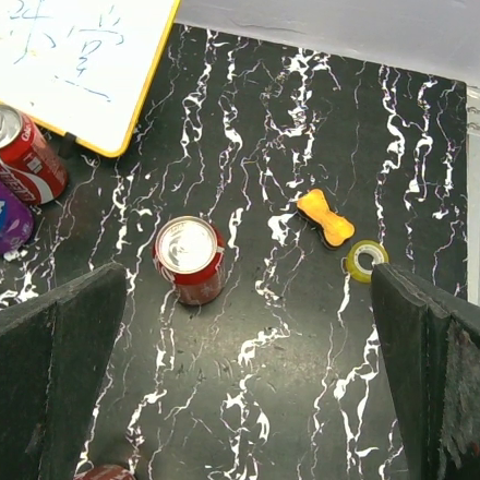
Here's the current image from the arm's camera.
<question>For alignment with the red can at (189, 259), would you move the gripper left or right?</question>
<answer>left</answer>
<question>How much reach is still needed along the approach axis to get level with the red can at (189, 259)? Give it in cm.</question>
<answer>13.2</answer>
